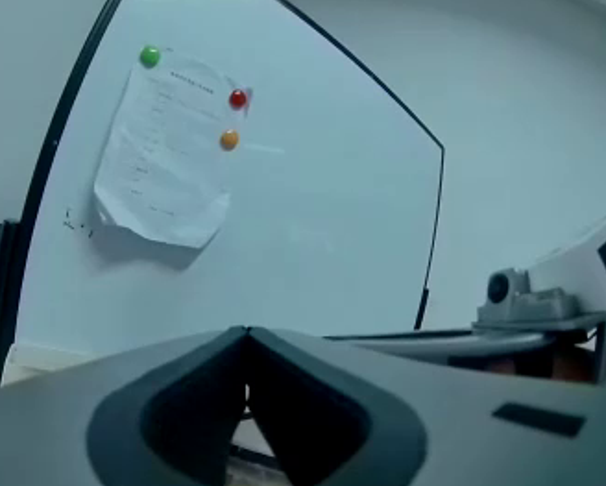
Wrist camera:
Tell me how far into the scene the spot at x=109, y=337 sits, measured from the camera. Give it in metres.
0.347

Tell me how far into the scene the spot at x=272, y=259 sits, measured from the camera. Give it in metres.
0.535

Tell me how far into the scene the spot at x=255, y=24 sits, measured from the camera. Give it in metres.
0.424

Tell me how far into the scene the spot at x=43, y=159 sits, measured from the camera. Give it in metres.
0.245

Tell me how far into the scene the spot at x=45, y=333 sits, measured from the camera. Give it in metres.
0.282

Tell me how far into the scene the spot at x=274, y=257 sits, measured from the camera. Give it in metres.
0.538

